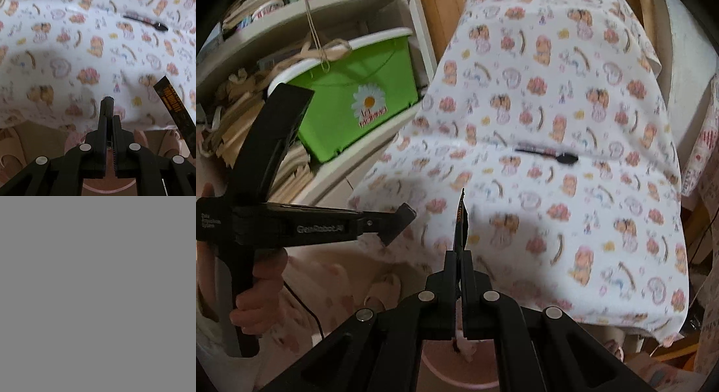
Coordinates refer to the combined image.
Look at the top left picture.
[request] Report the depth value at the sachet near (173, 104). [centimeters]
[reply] 13.7 centimeters
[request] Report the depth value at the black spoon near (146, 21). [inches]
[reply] 11.2 inches
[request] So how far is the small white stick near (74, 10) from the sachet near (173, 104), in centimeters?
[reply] 25.7 centimeters
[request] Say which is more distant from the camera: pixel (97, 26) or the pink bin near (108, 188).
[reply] the pink bin near (108, 188)
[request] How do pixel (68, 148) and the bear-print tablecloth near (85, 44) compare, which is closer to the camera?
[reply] the bear-print tablecloth near (85, 44)
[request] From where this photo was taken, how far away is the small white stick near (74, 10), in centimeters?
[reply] 25.0 centimeters
